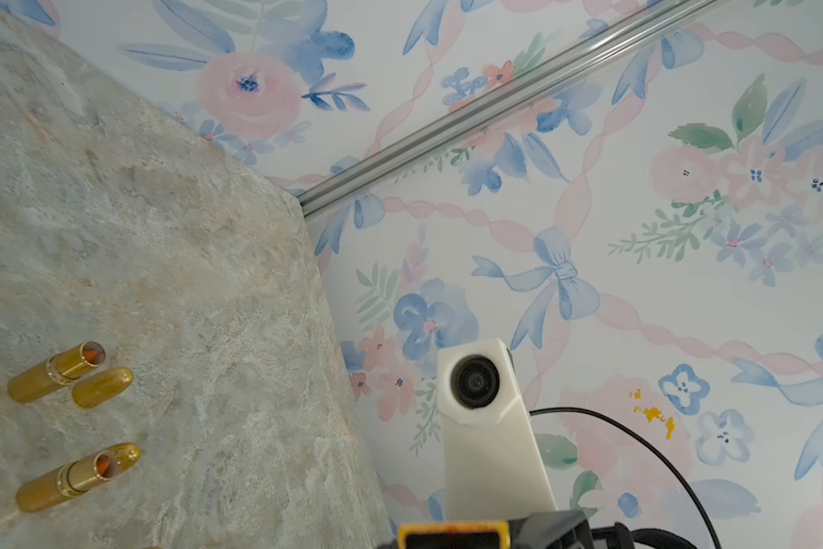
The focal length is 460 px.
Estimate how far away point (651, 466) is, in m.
0.629
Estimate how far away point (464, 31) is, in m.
0.617
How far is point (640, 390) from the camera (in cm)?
64.7
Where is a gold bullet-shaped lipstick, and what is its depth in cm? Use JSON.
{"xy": [73, 363], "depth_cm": 28.1}
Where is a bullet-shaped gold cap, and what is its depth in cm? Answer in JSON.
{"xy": [115, 380], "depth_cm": 32.2}
